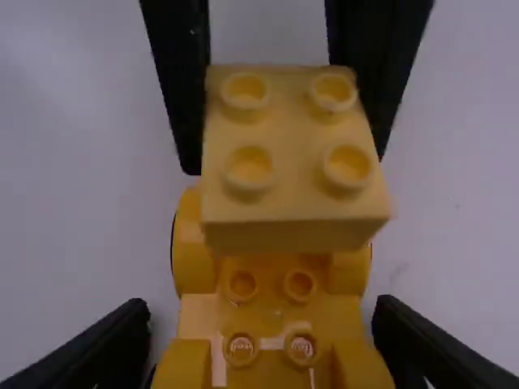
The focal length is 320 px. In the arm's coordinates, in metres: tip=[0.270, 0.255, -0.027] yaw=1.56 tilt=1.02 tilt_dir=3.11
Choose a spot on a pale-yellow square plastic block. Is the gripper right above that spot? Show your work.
Pale-yellow square plastic block: at (293, 195)
Going straight down, the gripper lands at: (262, 314)
Gap right in the image ≈ 0.003 m
Gap up in the image ≈ 0.006 m
Image right, in the arm's axes = (cos(yaw), sin(yaw)) = (cos(1.56), sin(1.56)) = (0.011, 1.000)
Image up, in the arm's axes = (-sin(yaw), cos(yaw)) = (-1.000, 0.011)
Move = gap right × image right + gap up × image up = 0.003 × (0.011, 1.000) + 0.006 × (-1.000, 0.011) = (-0.006, 0.003) m
Target = tip + move = (0.270, 0.255) + (-0.006, 0.003) = (0.264, 0.258) m
Length of the move = √((-0.006)² + 0.003²) = 0.007 m
Lined up (within 0.02 m)? 0.007 < 0.02, so yes
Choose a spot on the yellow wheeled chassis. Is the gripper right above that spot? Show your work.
Yellow wheeled chassis: at (271, 312)
Going straight down, the gripper lands at: (262, 314)
Gap right in the image ≈ 0.002 m
Gap up in the image ≈ -0.002 m
Image right, in the arm's axes = (cos(yaw), sin(yaw)) = (cos(1.56), sin(1.56)) = (0.011, 1.000)
Image up, in the arm's axes = (-sin(yaw), cos(yaw)) = (-1.000, 0.011)
Move = gap right × image right + gap up × image up = 0.002 × (0.011, 1.000) + (-0.002) × (-1.000, 0.011) = (0.002, 0.002) m
Target = tip + move = (0.270, 0.255) + (0.002, 0.002) = (0.272, 0.257) m
Length of the move = √(0.002² + 0.002²) = 0.003 m
Lined up (within 0.02 m)? 0.003 < 0.02, so yes
